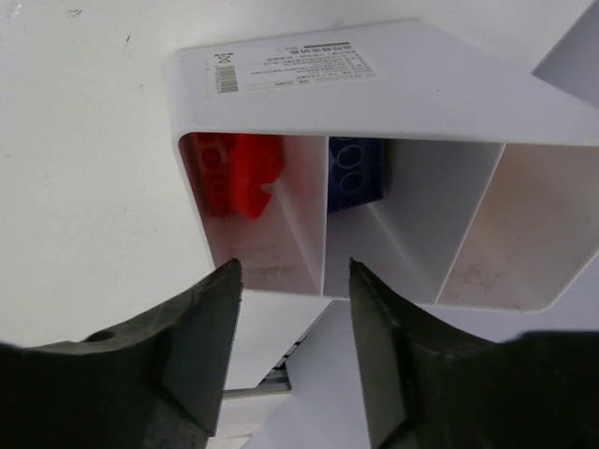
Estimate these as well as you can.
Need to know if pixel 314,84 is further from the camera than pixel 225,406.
No.
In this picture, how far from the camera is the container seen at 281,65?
Its depth is about 15.2 cm.
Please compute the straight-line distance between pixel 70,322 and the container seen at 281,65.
Somewhere around 24.4 cm.
